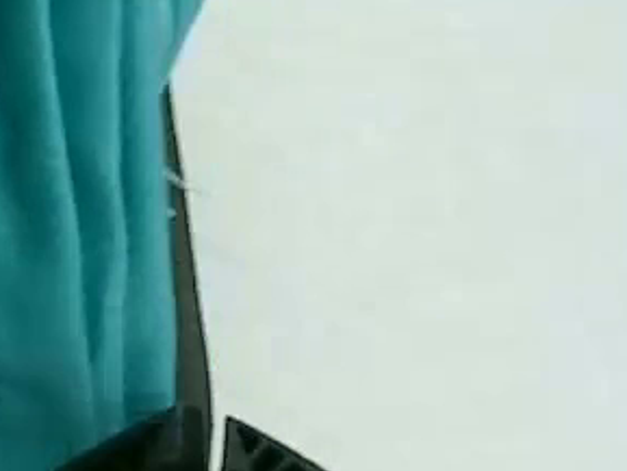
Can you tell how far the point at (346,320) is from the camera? 19.9 cm
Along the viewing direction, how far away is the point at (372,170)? 20.3 cm
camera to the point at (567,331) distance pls 21.5 cm
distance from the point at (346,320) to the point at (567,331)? 5.1 cm
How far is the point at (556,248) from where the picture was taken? 21.5 cm
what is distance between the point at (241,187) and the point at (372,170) 2.8 cm
